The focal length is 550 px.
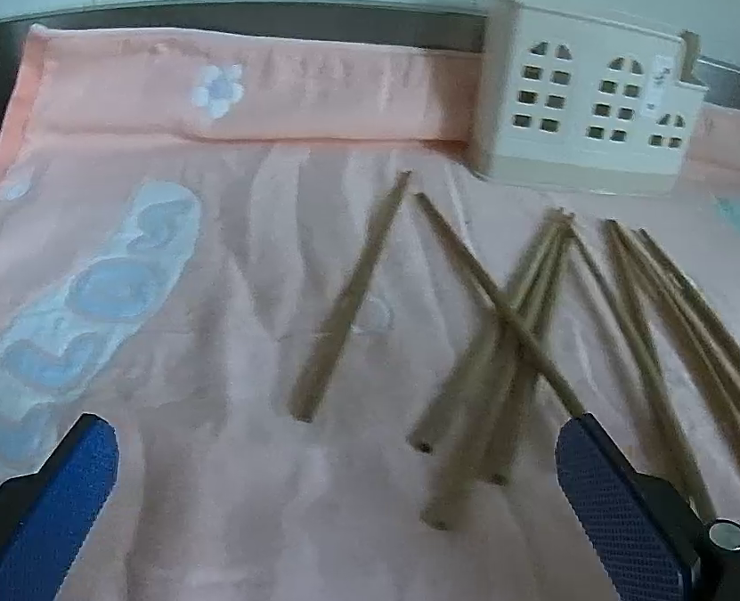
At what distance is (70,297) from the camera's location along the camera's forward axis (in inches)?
10.69

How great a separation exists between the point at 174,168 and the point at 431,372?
0.255 metres

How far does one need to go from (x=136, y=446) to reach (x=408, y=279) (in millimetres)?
171

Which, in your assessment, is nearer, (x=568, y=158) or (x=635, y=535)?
(x=635, y=535)

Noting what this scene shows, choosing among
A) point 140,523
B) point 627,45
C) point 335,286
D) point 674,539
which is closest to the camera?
point 674,539

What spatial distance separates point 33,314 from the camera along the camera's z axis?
0.844 feet

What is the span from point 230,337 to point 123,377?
56 millimetres

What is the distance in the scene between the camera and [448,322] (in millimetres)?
284

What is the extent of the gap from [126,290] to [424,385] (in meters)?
0.167

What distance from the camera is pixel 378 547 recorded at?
18.7cm

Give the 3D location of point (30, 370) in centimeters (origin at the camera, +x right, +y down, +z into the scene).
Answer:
(-16.4, 3.7, 22.9)

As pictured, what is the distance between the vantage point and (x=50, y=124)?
0.381m

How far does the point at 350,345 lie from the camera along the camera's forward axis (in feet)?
0.866

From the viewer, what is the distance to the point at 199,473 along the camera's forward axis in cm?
20.2

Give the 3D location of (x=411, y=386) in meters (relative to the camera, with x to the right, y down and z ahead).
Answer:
(0.019, 0.039, 0.248)

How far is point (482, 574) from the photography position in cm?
18.1

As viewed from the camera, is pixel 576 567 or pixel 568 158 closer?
pixel 576 567

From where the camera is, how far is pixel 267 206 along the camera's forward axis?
13.98 inches

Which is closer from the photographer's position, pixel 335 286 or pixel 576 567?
pixel 576 567

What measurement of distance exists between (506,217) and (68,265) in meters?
0.289

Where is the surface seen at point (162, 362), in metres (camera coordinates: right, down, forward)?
(-0.097, 0.030, 0.244)

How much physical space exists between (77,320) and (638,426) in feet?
0.946

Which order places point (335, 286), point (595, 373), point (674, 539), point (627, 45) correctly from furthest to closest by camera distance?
point (627, 45) > point (335, 286) > point (595, 373) > point (674, 539)
